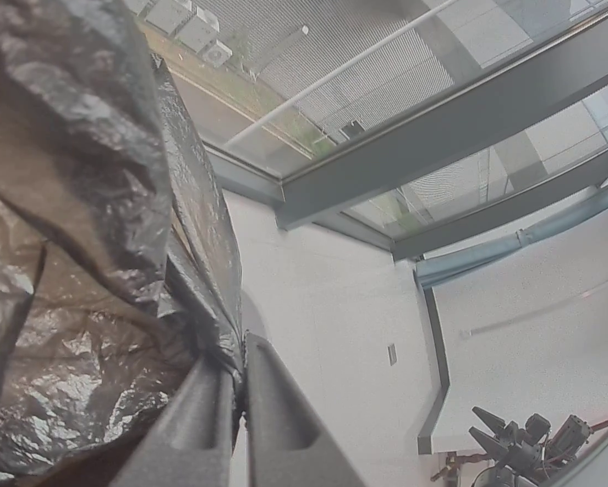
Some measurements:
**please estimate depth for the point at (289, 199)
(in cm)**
Approximately 97.7 centimeters.

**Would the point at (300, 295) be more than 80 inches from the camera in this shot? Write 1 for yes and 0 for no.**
0

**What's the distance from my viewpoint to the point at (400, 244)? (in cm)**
Depth: 224.1 centimeters.

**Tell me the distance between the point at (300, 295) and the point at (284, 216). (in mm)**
Looks like 276 millimeters.

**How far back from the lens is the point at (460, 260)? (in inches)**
104.3 inches.

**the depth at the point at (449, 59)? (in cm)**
Roughly 62.3 centimeters from the viewpoint.

